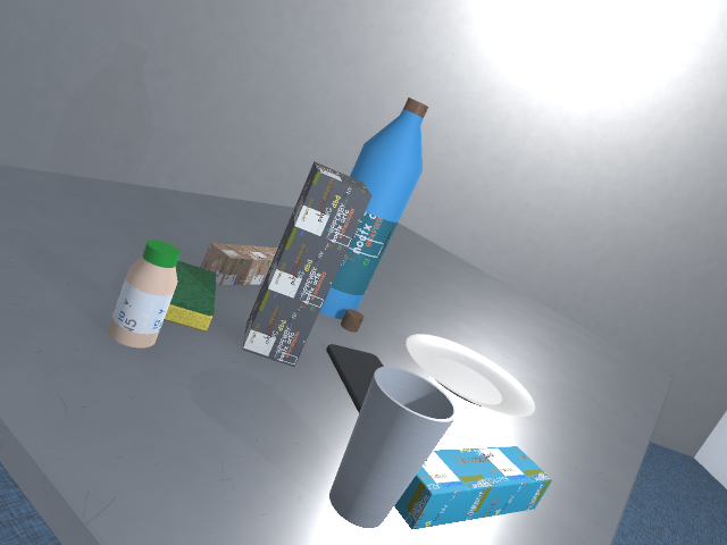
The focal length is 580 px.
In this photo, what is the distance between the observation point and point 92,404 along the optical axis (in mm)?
430

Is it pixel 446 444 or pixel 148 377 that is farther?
pixel 446 444

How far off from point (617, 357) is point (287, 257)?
106.2 cm

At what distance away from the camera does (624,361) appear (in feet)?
4.447

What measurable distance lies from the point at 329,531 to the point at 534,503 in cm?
24.0

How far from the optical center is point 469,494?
1.567 ft

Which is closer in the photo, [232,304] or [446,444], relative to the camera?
[446,444]

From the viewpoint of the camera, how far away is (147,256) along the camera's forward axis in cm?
50.8

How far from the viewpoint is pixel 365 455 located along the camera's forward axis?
41.7 cm

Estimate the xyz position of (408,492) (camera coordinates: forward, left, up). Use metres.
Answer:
(0.463, -0.036, -0.176)

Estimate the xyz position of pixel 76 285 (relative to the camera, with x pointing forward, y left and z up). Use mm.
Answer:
(583, 289, -13)

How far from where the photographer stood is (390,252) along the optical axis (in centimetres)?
135.5

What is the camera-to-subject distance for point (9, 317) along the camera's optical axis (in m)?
0.486

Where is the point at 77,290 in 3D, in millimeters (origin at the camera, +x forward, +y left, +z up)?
(576, 285, -18)

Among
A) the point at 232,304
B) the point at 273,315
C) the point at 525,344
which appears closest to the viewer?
the point at 273,315

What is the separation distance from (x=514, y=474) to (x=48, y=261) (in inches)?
20.17

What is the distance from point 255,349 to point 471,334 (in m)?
0.517

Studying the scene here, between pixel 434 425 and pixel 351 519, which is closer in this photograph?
pixel 434 425

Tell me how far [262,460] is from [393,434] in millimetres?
119

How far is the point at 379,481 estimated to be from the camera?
417mm

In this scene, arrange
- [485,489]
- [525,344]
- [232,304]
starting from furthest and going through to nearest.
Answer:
[525,344] > [232,304] > [485,489]

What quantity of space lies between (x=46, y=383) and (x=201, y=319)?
0.188 meters

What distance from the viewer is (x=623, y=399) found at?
3.471ft
